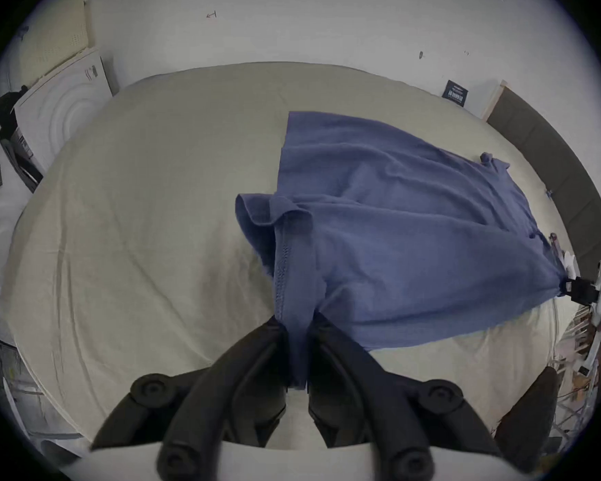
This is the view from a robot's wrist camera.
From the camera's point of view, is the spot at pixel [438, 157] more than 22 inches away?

no

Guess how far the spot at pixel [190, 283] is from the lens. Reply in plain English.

Relative to the camera, the spot at pixel [190, 283] sits at a depth of 6 inches.

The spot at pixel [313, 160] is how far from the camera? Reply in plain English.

The z-distance from the camera to the spot at pixel [313, 160] is 9 inches.

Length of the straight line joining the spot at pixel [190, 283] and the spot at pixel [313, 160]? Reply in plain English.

The spot at pixel [313, 160] lies at a distance from the spot at pixel [190, 283] of about 8 inches.

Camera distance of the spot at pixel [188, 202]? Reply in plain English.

The spot at pixel [188, 202] lies at roughly 8 inches from the camera.

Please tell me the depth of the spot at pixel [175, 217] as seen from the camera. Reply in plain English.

The spot at pixel [175, 217] appears at a camera distance of 7 inches.

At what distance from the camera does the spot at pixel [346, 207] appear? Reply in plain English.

From the lens, the spot at pixel [346, 207] is about 8 inches away.

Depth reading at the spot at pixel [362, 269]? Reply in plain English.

In camera coordinates, the spot at pixel [362, 269] has a depth of 7 inches.

